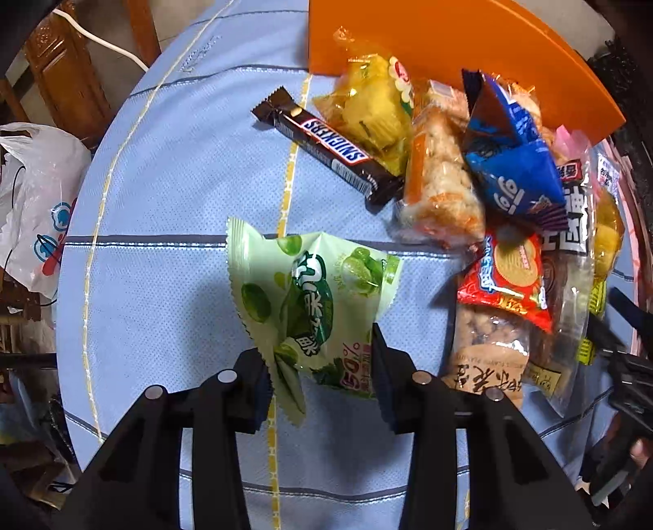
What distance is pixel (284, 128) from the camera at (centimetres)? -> The range from the camera to pixel (284, 128) is 14.6 centimetres.
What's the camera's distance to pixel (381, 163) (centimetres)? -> From where the picture was taken, pixel (381, 163) is about 13.6 centimetres away.
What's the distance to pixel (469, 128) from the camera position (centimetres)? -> Measured from the camera, pixel (469, 128) is 10.5 centimetres away.
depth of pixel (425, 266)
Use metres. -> From the lens, pixel (425, 266) is about 0.142 metres away.
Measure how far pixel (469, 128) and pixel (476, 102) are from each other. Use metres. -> The distance of pixel (469, 128) from pixel (476, 102) is about 0.018 metres.
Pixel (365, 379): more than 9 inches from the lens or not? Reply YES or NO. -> NO
